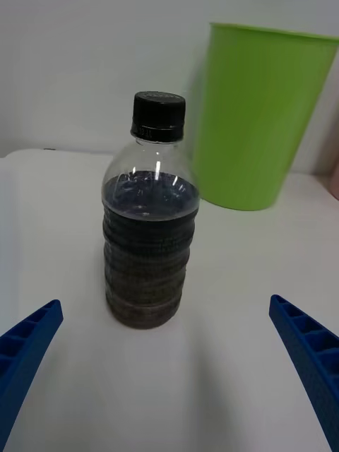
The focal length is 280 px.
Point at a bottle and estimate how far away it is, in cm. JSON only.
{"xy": [151, 206], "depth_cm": 16.8}
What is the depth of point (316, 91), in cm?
33.3
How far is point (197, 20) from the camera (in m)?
0.409
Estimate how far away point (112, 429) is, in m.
0.169
